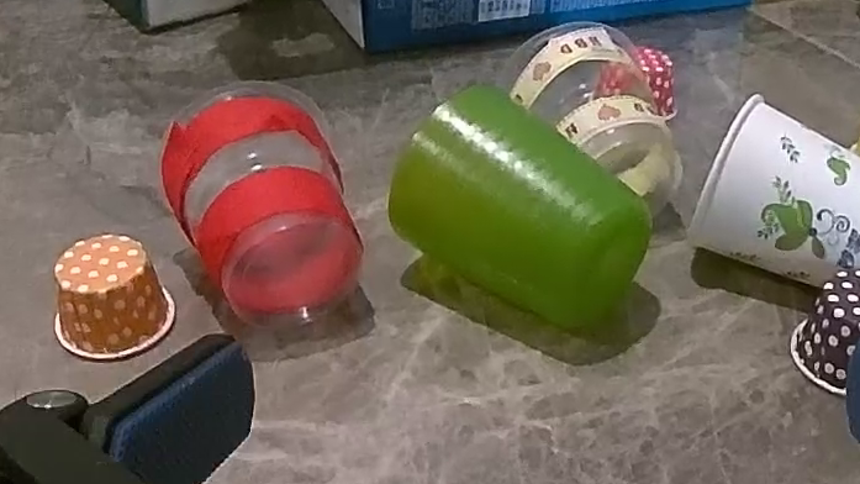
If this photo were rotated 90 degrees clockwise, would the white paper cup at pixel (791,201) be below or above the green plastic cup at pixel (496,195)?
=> Below
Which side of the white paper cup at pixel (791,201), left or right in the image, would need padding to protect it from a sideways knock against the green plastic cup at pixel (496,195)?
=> Left
